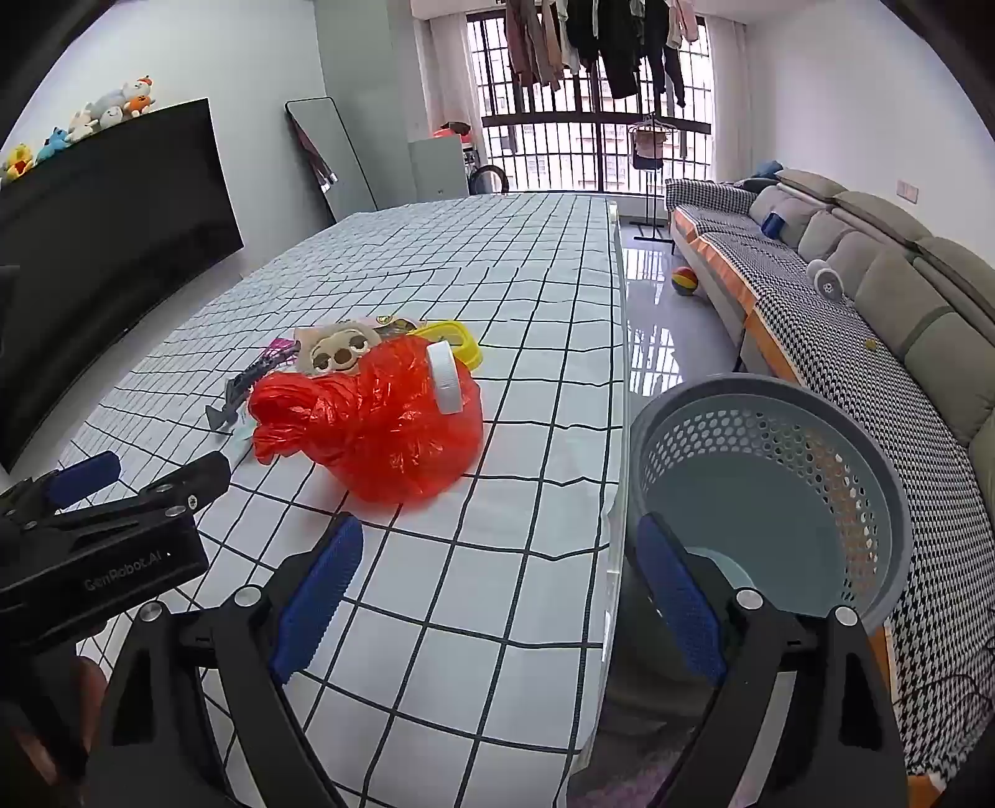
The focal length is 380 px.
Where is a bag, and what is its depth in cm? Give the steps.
Location: (399, 435)
Endpoints: (353, 375), (390, 503)
Span in pixels = sqrt((390 - 353)^2 + (503 - 375)^2) = 133 px
True span ≈ 7.3 cm
Depth = focal length * true span / span in pixels = 380 * 7.3 / 133 = 20.9 cm
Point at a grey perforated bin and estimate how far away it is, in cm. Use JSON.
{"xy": [772, 498], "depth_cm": 33.4}
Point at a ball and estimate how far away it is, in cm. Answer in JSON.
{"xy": [684, 280], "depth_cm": 197.1}
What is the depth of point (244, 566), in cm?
18.5
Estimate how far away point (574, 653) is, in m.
0.134
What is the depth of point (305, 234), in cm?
180.9
